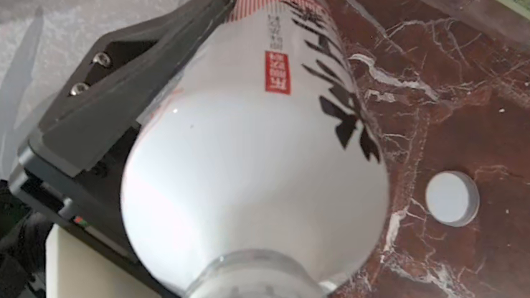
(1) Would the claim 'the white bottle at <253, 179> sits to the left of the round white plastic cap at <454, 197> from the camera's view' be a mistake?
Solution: no
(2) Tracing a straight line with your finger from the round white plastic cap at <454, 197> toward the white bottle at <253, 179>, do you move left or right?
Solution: left
